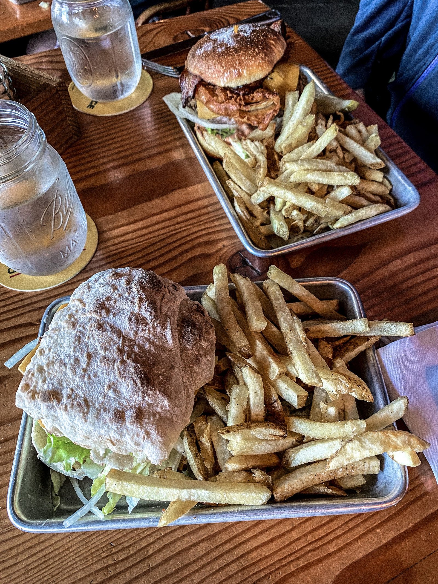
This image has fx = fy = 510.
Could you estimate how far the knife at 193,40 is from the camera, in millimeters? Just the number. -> 721
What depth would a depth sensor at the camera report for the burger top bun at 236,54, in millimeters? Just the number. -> 576
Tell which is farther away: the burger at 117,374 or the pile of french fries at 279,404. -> pile of french fries
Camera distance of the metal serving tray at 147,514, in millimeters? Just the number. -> 338
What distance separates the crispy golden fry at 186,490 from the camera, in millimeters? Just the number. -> 325
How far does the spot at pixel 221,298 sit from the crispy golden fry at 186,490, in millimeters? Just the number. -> 144
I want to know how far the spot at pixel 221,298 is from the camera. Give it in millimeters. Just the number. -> 398
